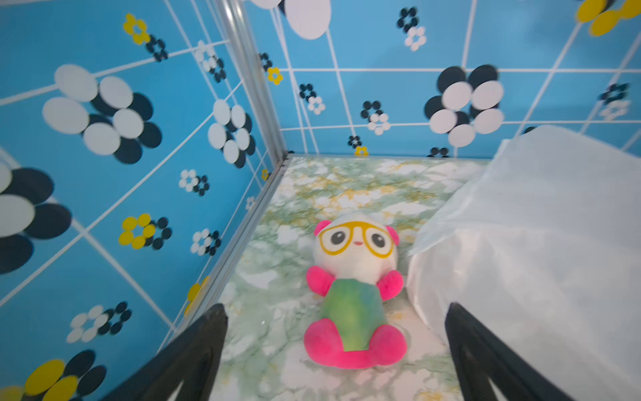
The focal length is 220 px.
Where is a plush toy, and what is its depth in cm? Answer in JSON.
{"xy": [350, 340], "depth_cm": 25.0}
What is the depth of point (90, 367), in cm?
27.3
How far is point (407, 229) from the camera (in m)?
0.41
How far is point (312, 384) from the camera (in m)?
0.27
